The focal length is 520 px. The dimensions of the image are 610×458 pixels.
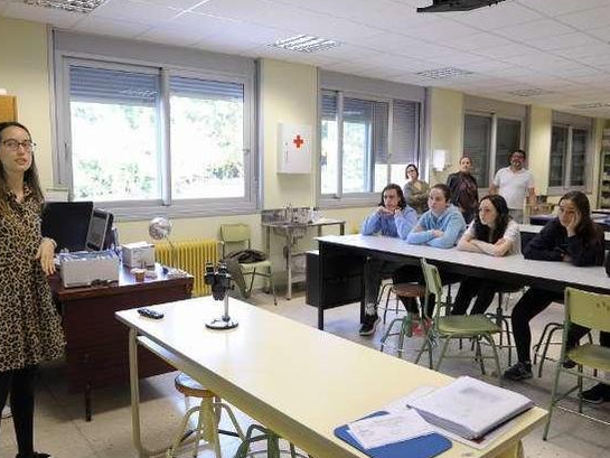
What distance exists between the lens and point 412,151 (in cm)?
794

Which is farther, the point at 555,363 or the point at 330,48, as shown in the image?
the point at 330,48

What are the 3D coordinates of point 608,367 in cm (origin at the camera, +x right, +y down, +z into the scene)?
(150, 69, 265)

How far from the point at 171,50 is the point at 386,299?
11.0 ft

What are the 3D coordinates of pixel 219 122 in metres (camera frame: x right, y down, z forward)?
(-0.96, -1.19, 5.84)

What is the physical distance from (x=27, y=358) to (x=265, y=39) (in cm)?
393

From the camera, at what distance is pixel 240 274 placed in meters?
2.52

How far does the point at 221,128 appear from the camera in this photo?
230 inches

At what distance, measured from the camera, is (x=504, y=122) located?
9545mm

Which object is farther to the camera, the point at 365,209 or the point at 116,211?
the point at 365,209

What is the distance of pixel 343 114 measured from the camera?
693 cm

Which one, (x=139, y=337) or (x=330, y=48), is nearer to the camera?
(x=139, y=337)

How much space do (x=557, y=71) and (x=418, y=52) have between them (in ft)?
7.15

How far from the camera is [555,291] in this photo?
3242 millimetres

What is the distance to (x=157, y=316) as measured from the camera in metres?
2.28

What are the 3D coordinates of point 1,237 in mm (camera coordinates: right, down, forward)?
(-1125, 33, 1889)

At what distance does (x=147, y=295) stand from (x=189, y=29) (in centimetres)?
277

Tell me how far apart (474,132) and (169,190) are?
5756 millimetres

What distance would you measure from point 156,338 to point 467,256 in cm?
238

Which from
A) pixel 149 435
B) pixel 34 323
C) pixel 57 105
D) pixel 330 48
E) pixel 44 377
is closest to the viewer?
pixel 34 323

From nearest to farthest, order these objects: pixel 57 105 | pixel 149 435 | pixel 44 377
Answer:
pixel 149 435, pixel 44 377, pixel 57 105

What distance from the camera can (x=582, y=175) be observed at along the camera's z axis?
11982 mm

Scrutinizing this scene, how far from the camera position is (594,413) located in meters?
3.11
